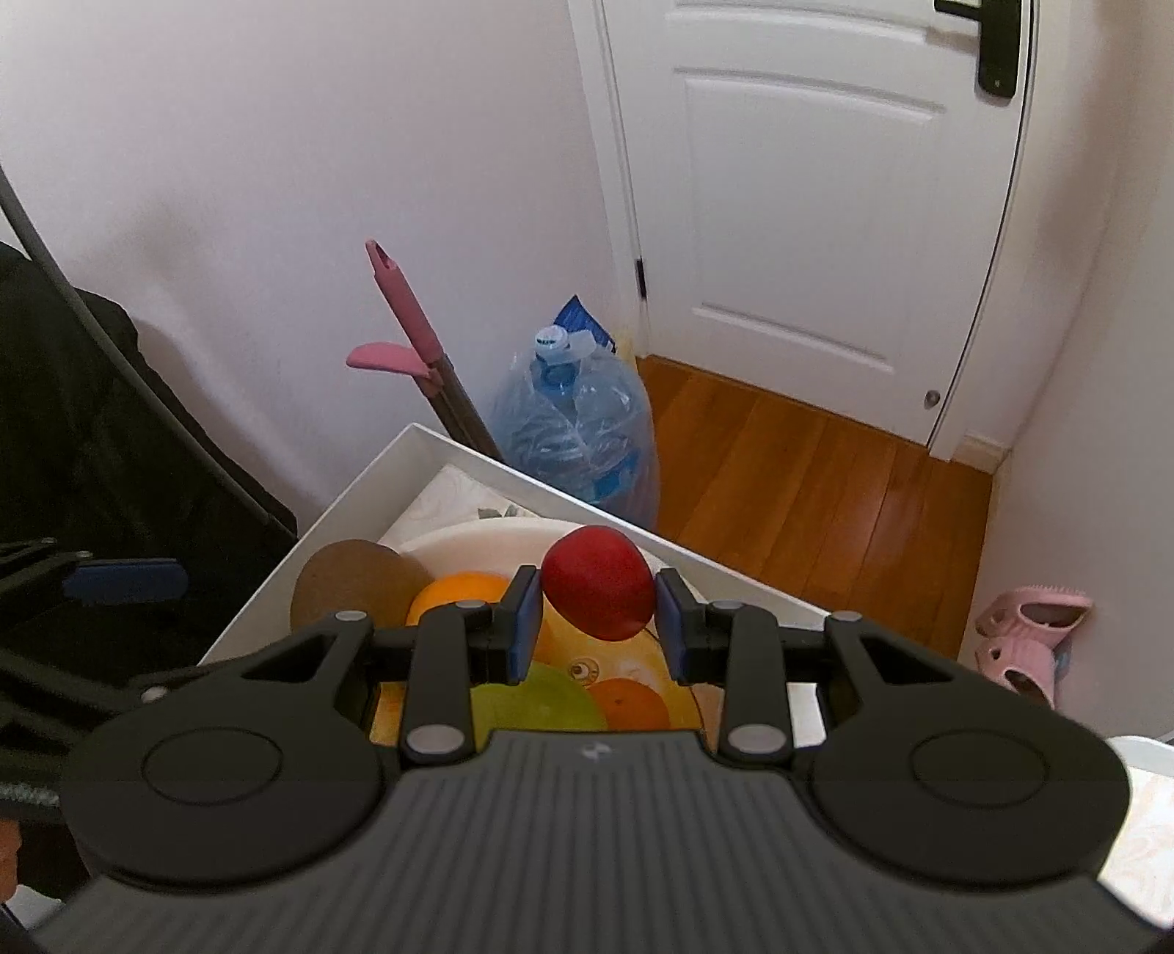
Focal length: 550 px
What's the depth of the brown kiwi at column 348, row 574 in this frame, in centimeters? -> It's 19.2 cm away.
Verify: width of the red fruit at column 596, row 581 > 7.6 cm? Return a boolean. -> false
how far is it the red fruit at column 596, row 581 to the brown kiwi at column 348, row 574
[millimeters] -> About 112 mm, straight-line.
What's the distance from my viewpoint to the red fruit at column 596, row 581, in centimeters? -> The red fruit at column 596, row 581 sits about 13.4 cm away.
